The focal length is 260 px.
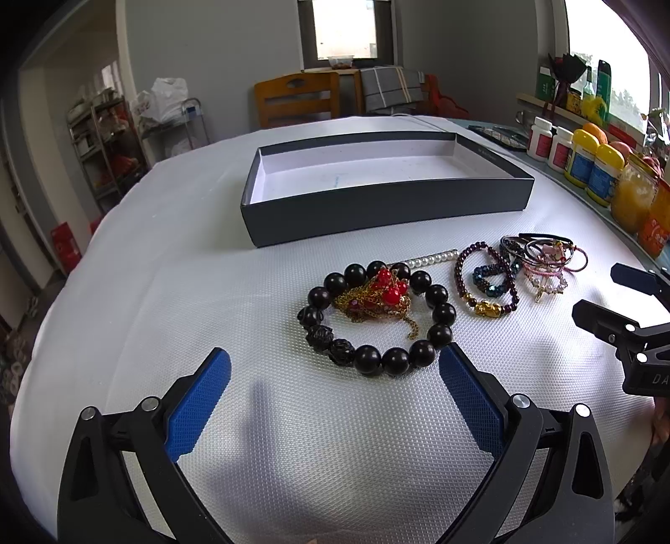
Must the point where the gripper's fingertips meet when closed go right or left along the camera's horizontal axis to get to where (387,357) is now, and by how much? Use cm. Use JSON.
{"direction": "right", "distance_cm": 2.6}

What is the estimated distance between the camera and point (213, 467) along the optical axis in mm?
92

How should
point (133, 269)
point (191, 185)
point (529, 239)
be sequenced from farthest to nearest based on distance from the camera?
point (191, 185) > point (133, 269) > point (529, 239)

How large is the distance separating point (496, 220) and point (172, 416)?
0.925 feet

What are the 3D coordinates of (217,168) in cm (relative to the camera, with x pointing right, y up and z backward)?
(-20.0, 18.4, -38.0)

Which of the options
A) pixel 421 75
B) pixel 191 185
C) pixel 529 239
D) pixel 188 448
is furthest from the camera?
pixel 421 75

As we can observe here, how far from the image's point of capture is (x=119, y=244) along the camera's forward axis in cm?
25.0

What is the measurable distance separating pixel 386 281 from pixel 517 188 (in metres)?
0.197

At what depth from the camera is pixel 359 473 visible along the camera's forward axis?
9.1 cm

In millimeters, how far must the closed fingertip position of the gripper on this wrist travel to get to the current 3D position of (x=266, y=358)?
41

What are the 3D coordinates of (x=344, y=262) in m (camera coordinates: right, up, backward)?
(0.007, 0.011, -0.189)

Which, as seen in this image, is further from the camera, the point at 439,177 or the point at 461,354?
the point at 439,177

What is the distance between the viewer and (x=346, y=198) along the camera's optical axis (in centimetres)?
19.0

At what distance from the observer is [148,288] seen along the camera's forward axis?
186 millimetres

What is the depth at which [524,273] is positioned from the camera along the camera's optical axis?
0.541 feet

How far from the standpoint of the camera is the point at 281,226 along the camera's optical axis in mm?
197

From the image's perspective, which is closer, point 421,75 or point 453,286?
point 453,286

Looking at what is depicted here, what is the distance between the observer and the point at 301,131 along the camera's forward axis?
0.501m

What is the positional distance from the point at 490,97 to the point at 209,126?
1398mm

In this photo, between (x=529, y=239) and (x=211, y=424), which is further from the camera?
(x=529, y=239)

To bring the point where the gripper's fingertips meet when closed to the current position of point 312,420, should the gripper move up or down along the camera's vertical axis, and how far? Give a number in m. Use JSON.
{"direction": "down", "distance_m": 0.035}

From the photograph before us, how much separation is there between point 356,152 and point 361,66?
1139mm

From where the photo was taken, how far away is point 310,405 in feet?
0.383

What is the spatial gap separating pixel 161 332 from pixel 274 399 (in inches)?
4.01

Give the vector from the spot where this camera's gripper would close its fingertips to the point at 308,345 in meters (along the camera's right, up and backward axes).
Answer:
(-0.015, -0.004, -0.012)

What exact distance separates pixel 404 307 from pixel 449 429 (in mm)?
73

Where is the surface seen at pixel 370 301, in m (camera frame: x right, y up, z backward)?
(0.019, -0.014, -0.141)
